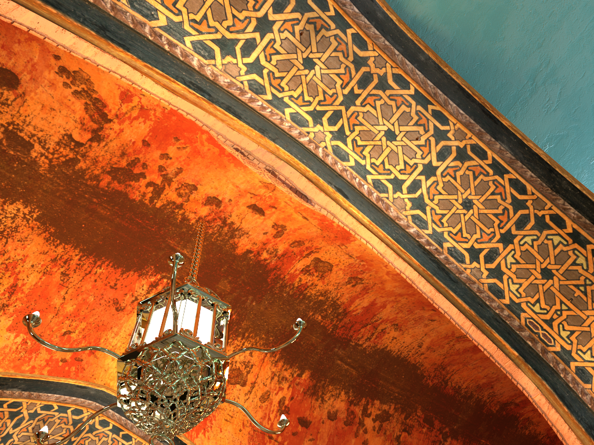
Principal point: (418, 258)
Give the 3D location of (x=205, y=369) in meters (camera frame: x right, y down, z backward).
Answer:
(-0.97, 0.52, -2.29)

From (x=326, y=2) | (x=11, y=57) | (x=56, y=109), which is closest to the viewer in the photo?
(x=326, y=2)

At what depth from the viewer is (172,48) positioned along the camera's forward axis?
8.06 ft

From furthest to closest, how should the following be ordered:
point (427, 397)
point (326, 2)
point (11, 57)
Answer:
point (427, 397) → point (11, 57) → point (326, 2)

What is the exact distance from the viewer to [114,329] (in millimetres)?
3733

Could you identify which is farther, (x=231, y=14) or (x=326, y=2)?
(x=326, y=2)

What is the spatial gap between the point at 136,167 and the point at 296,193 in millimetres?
1398

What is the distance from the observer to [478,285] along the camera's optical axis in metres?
3.32

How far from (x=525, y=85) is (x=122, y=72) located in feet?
8.22

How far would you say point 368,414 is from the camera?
5133 millimetres

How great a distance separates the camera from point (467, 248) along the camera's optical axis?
3318 millimetres

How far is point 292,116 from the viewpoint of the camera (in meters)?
3.07

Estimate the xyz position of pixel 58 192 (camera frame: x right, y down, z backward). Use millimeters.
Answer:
(-2618, -476, -3604)

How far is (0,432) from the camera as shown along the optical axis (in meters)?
3.32

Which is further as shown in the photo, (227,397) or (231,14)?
(227,397)

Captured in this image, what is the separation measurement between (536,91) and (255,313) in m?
3.00

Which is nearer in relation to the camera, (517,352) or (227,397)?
(517,352)

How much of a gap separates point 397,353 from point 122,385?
3.32m

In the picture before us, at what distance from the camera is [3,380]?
3.09m

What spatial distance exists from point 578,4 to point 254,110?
229cm

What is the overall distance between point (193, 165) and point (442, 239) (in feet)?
6.53

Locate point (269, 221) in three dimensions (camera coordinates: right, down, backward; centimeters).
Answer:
(-123, -31, -411)

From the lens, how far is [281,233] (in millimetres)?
4220
